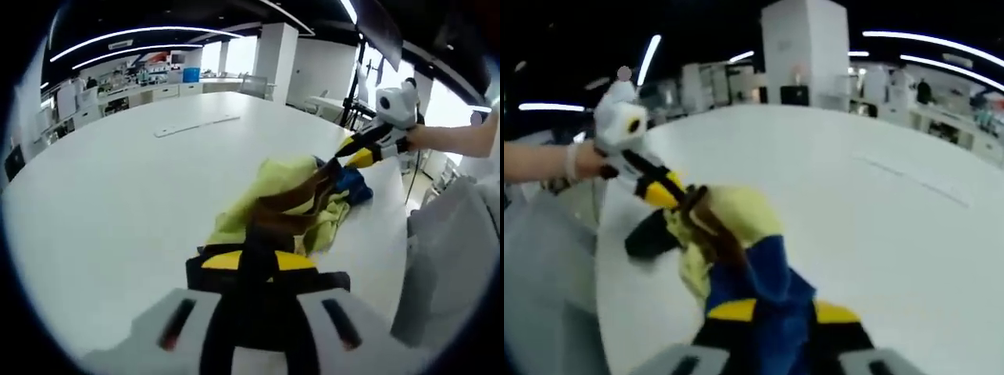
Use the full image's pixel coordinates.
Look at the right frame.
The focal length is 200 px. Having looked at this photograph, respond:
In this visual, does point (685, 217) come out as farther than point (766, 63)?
No

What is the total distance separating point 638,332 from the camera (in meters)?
0.140

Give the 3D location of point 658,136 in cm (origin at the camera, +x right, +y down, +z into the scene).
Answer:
(-56.4, -30.6, 105.8)

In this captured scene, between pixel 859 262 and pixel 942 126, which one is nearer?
pixel 859 262

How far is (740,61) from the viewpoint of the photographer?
5.034m

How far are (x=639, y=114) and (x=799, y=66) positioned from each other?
9.220ft

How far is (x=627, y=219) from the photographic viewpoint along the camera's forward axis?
33.3 centimetres

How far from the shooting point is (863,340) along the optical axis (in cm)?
5.4

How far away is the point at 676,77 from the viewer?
15.752ft

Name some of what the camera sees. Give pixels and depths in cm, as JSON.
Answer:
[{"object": "white pillar", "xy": [799, 52], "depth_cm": 230.8}, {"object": "table", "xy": [942, 248], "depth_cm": 16.7}]

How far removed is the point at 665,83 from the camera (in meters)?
4.734

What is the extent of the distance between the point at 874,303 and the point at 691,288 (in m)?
0.191

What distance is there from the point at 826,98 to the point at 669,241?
2.982 meters

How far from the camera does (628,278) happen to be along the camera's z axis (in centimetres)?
20.7

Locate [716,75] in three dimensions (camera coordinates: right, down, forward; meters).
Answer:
(-1.181, -3.311, 5.188)

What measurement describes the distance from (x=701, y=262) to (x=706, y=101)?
593.6 centimetres

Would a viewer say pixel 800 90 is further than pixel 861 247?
Yes

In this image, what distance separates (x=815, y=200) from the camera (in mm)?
304
